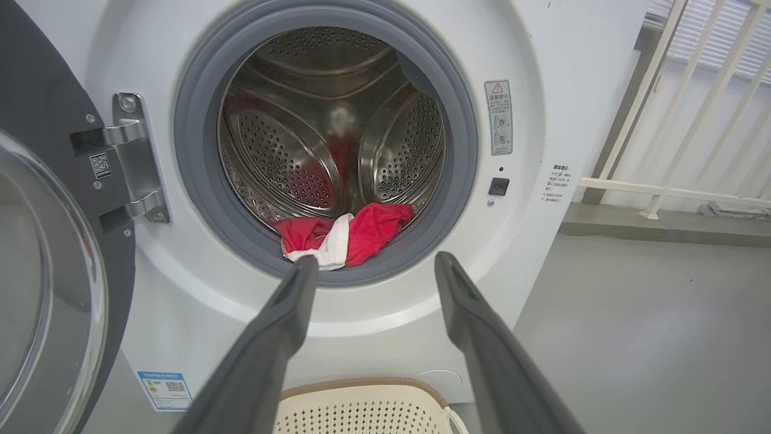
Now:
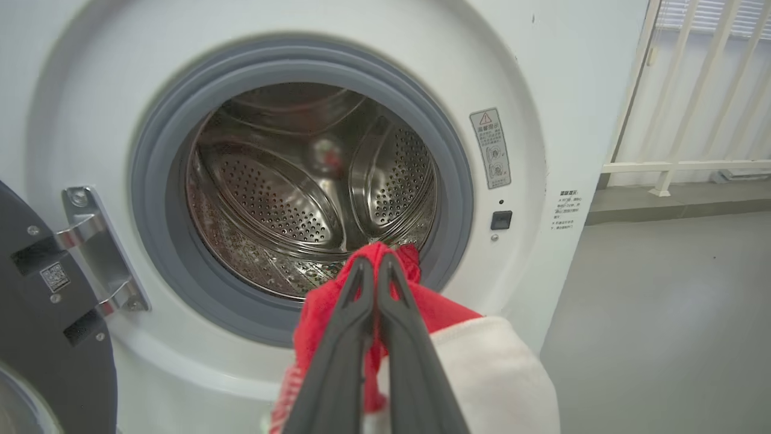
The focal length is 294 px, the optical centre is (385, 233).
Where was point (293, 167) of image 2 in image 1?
[308, 129]
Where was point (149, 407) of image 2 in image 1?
[151, 320]
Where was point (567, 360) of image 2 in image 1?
[540, 349]
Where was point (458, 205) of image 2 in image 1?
[463, 166]
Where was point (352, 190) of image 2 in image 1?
[361, 161]
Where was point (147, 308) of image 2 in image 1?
[168, 222]
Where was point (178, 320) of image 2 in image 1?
[194, 237]
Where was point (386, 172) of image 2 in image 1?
[394, 149]
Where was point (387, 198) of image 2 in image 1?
[392, 173]
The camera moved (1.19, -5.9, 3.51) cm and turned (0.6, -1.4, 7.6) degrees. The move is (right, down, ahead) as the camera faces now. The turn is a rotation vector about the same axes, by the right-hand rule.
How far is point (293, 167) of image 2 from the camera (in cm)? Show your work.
Match in image 1: (308, 129)
Lens distortion: small
Corrected for the turn = (308, 129) rotated by (-0.6, 1.4, -7.6) degrees = (303, 144)
Disparity in y = 144 - 167 = -23 px
Pixels from centre = 144 - 233 = -89 px
Depth = (focal length * move down - pixels from centre * move ahead) / disparity = (294 * (-5.9) - (-89) * 3.51) / (-23) = (-1734.6 - (-312.39)) / (-23) = -1422.21 / (-23) = 61.8 cm
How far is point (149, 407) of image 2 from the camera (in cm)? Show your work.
Match in image 1: (151, 320)
Lens distortion: too large to triangulate
Depth ~ 35.8 cm
